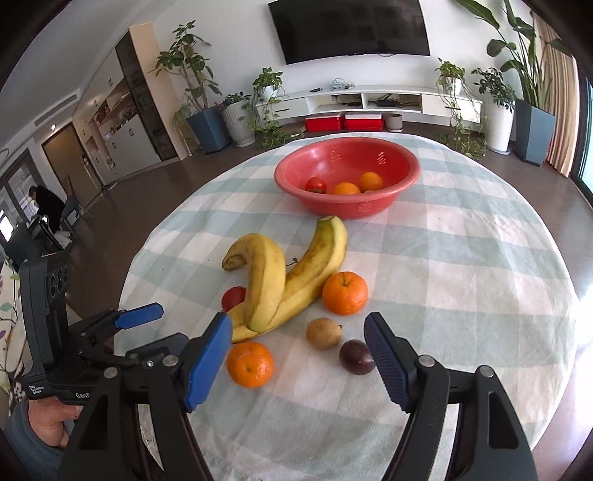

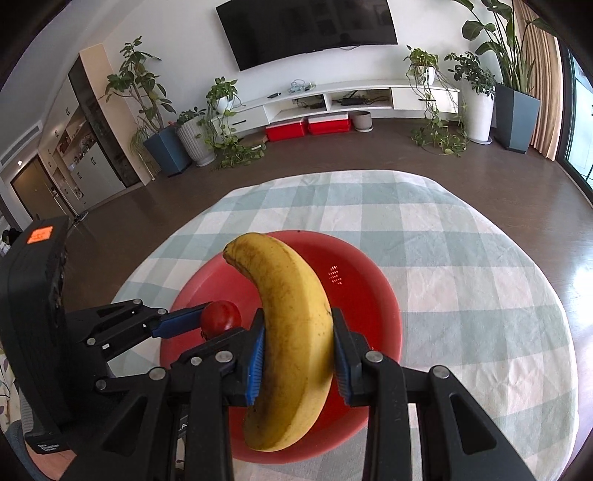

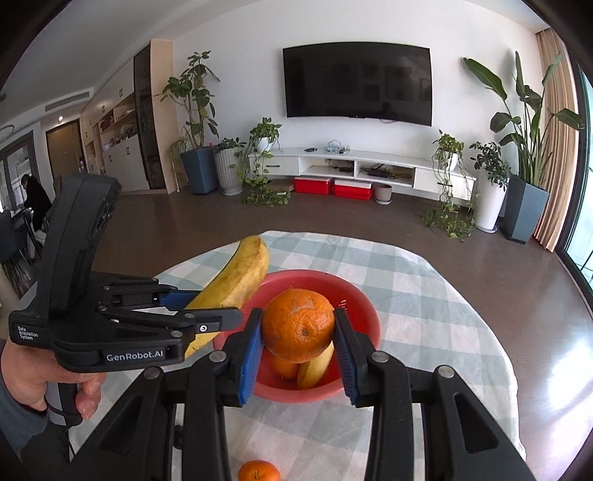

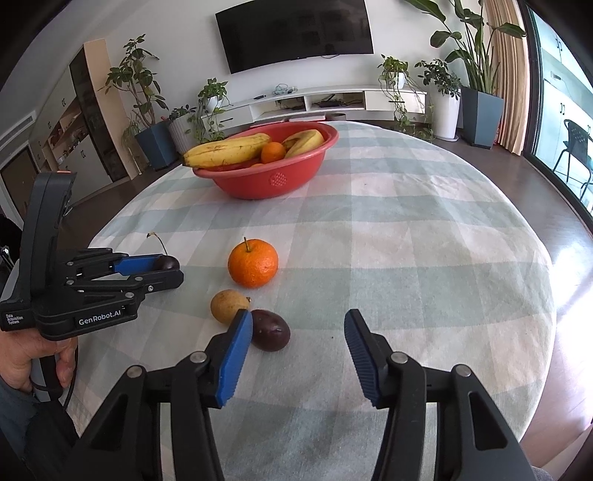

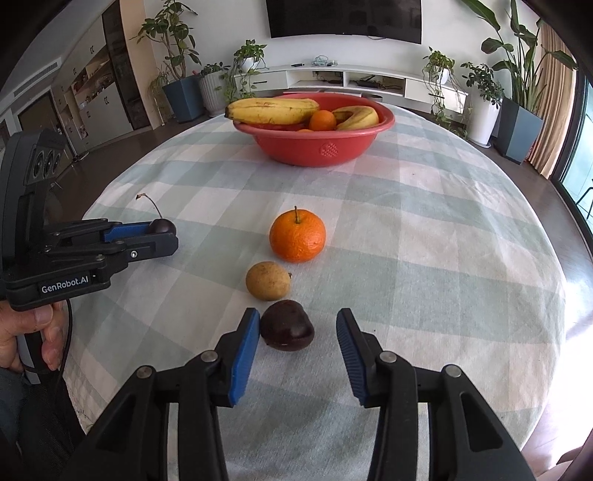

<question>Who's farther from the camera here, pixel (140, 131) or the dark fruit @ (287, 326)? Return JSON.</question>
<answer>{"result": "pixel (140, 131)"}</answer>
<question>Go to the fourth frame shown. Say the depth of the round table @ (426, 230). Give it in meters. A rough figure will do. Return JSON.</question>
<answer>{"result_m": 0.18}</answer>
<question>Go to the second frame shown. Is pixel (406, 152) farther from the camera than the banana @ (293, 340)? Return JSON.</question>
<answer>{"result": true}</answer>
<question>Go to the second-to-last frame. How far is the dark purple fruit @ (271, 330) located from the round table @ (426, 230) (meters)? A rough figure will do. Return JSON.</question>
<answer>{"result_m": 0.16}</answer>
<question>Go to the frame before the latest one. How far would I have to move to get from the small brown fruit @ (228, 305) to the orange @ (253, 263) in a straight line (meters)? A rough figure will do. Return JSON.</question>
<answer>{"result_m": 0.03}</answer>
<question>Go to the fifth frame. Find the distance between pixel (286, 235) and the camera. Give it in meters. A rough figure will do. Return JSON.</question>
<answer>{"result_m": 0.15}</answer>
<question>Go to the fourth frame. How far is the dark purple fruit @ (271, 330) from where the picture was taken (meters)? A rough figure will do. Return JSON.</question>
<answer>{"result_m": 0.12}</answer>
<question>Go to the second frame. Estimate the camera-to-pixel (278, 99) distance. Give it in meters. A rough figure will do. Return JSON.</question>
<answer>{"result_m": 1.45}</answer>
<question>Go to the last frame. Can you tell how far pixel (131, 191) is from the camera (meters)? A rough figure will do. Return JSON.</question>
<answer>{"result_m": 0.26}</answer>
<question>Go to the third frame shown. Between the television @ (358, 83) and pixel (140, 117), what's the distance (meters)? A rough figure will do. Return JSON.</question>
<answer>{"result_m": 2.79}</answer>
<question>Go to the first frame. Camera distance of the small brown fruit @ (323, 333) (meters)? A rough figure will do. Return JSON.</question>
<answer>{"result_m": 0.16}</answer>
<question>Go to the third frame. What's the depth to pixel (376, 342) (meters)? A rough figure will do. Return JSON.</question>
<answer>{"result_m": 0.22}</answer>
